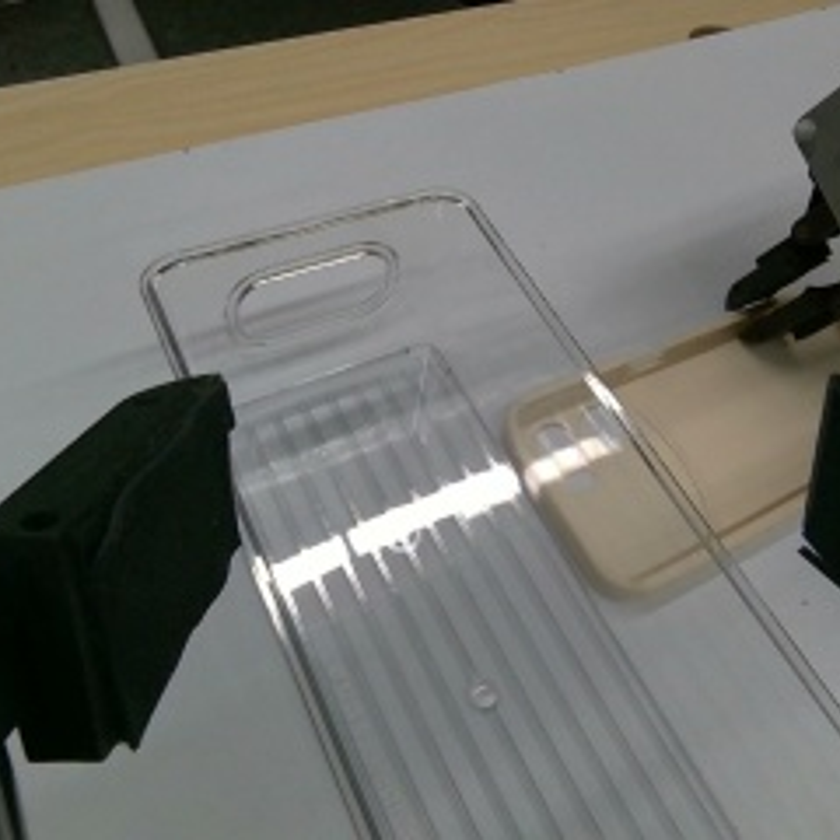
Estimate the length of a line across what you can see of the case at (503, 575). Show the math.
Physical size ≈ 14.5 cm
Endpoints: (312, 713), (659, 464)
Size in pixels = √((659 − 312)² + (713 − 464)²) = 427 px
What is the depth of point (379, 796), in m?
0.206
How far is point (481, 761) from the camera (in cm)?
21.4
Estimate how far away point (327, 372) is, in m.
0.278
